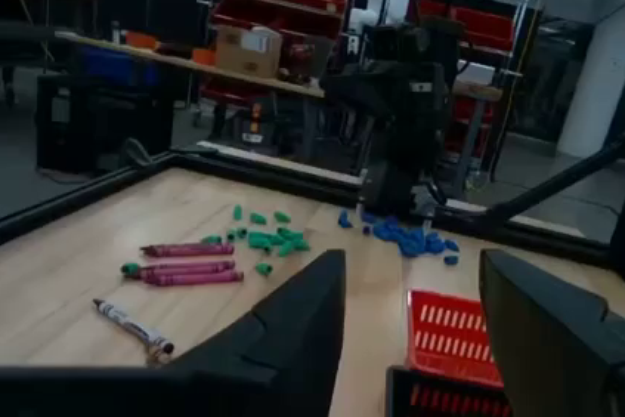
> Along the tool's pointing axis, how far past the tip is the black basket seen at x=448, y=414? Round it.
6 in.
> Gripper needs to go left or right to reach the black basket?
Right.
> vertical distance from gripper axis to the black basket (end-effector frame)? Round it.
Down by 8 in.
